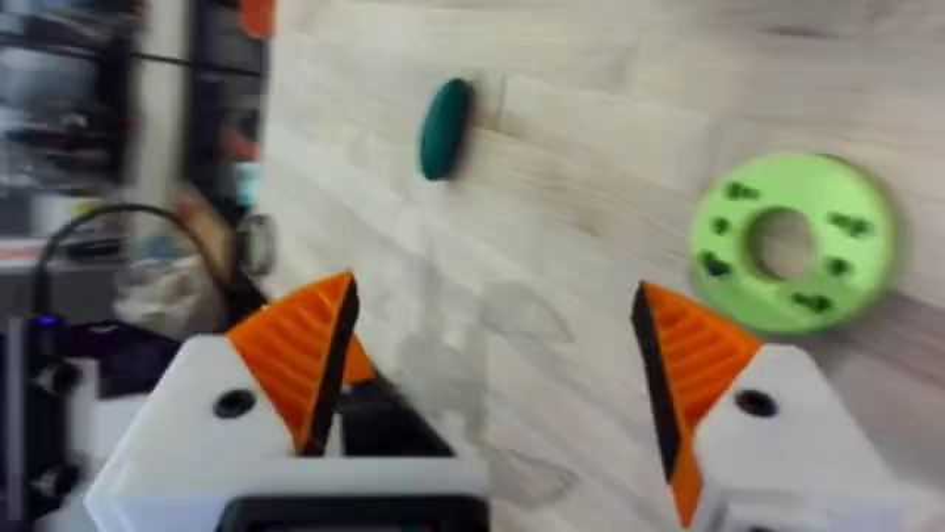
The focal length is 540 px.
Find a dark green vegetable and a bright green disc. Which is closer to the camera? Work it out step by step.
Dark green vegetable: at (448, 116), depth ≈ 45.8 cm
Bright green disc: at (812, 185), depth ≈ 24.7 cm
Comparison: 24.7 < 45.8
Answer: bright green disc
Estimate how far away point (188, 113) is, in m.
1.93
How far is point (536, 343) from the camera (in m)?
0.42
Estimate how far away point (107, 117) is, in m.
2.88
